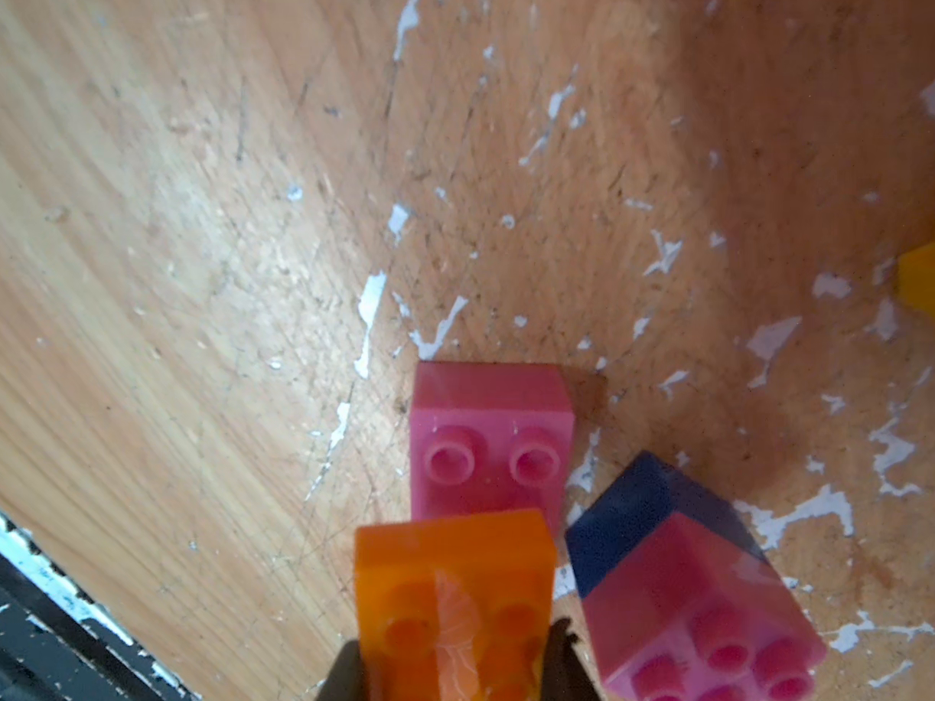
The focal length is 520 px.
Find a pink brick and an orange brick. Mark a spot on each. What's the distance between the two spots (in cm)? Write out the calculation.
Pink brick: pixel (703, 637), depth ≈ 9.1 cm
Orange brick: pixel (453, 580), depth ≈ 7.9 cm
Offset across the image ≈ 4.6 cm
Depth offset = 9.1 - 7.9 = 1.2 cm
Distance = sqrt(offset across the image^2 + depth offset^2) = sqrt(4.6^2 + 1.2^2) = 4.8 cm
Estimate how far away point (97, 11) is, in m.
0.085
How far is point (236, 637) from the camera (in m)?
0.152
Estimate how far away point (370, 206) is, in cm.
9.9
